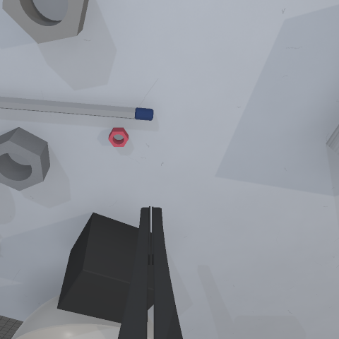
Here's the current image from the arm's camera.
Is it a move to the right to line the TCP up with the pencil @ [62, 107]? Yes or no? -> No.
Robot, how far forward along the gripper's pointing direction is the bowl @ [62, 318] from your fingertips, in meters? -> 0.022 m.
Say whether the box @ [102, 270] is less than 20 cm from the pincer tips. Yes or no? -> Yes.
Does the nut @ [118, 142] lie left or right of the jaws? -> Left.
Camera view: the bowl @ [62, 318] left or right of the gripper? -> Left.
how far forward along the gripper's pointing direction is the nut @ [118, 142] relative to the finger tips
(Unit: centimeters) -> 7.8 cm.
